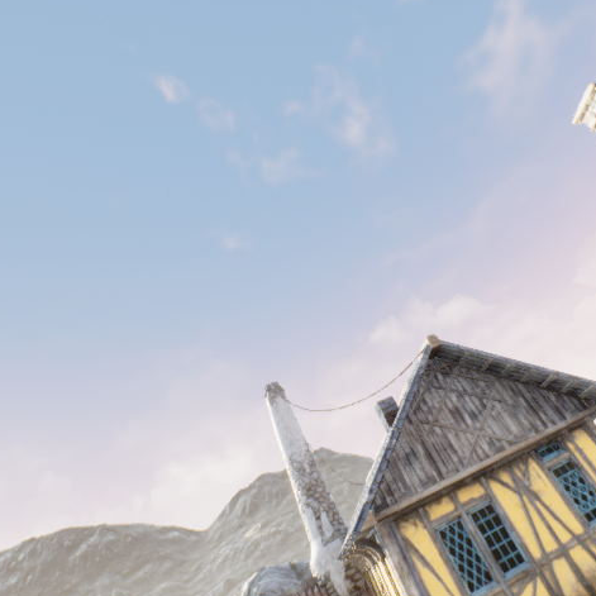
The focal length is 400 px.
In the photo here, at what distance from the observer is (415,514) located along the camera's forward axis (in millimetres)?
8134

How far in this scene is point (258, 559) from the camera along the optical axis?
76454 millimetres

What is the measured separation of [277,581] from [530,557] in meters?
14.1

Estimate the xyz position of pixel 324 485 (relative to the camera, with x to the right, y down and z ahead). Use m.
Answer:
(0.94, 6.24, 13.19)

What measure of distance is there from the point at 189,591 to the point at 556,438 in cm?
8865

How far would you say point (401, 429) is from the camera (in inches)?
352

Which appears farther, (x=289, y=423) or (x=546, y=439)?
(x=289, y=423)

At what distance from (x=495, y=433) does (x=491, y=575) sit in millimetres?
2796

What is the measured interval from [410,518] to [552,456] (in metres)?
3.67

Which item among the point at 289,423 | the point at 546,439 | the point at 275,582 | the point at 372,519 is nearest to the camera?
the point at 372,519

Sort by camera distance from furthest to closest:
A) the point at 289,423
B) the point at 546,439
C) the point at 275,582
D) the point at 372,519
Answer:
the point at 275,582
the point at 289,423
the point at 546,439
the point at 372,519

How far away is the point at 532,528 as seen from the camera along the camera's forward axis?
785cm

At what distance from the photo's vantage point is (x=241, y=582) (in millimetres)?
69033

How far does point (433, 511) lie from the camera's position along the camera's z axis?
814 centimetres

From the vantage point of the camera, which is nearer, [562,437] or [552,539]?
[552,539]

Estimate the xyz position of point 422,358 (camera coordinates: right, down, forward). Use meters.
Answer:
(2.99, 1.48, 9.37)

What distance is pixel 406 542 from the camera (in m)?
7.82

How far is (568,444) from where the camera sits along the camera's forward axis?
8845mm

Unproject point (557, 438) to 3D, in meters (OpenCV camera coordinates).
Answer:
(6.13, 3.33, 8.94)

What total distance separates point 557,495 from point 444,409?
2.89 meters

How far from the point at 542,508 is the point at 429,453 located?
8.41 feet

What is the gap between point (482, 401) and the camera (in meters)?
9.32

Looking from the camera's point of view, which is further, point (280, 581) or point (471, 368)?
point (280, 581)
